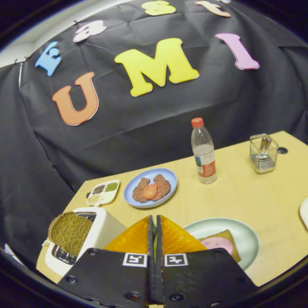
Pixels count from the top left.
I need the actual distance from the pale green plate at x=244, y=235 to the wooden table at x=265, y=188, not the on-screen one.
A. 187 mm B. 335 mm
A
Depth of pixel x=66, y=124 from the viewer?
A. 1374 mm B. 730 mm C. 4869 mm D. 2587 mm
B
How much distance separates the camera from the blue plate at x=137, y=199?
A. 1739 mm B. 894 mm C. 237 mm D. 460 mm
D
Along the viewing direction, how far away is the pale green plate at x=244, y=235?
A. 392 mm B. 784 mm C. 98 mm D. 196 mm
D
